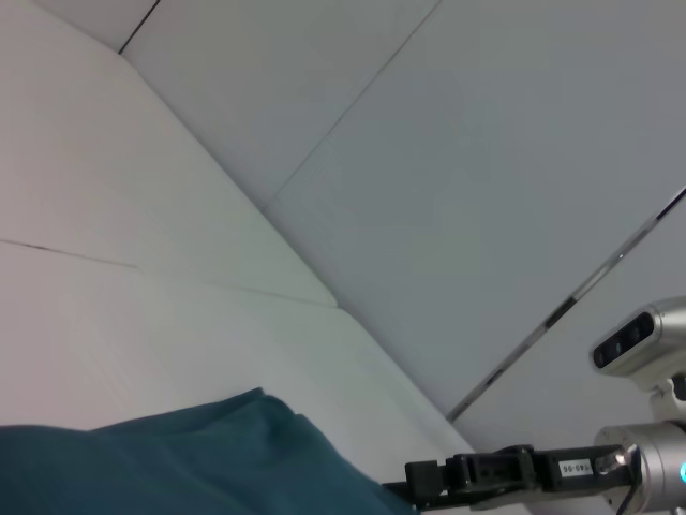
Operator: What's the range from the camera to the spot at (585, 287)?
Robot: approximately 73.7 cm
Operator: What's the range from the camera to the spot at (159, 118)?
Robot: approximately 90.9 cm
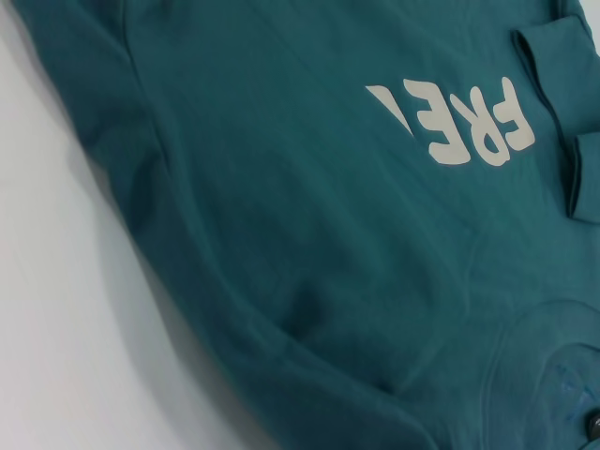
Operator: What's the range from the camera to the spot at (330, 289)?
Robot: approximately 21.7 cm
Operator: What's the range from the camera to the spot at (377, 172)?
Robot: approximately 26.5 cm
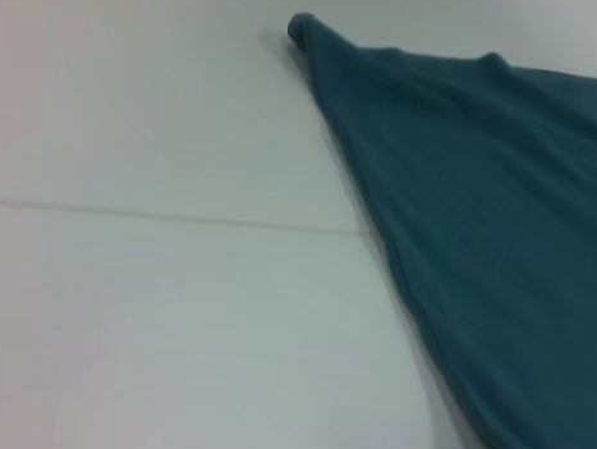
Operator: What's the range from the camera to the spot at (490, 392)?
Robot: approximately 33.8 cm
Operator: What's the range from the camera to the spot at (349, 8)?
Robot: approximately 69.9 cm
